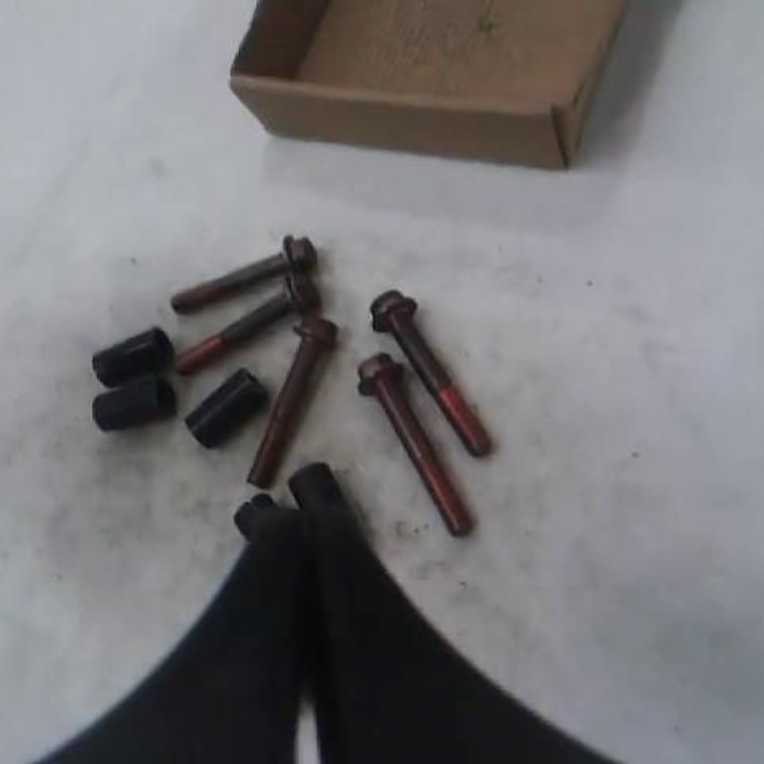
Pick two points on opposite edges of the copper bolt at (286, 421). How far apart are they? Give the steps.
Actual size: about 7.3 cm
Edge pixels: (266, 488), (320, 318)
Size in the image = sqrt((320 - 266)^2 + (488 - 318)^2) = 178 px
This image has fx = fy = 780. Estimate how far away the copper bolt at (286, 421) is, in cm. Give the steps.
Distance = focal length * actual size / size in the image = 780 * 7.3 / 178 = 32.0 cm
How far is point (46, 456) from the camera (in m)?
0.37
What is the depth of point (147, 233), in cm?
39.7
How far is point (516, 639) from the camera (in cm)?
26.3
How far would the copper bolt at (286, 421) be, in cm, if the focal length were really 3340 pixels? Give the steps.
Distance = focal length * actual size / size in the image = 3340 * 7.3 / 178 = 137.0 cm
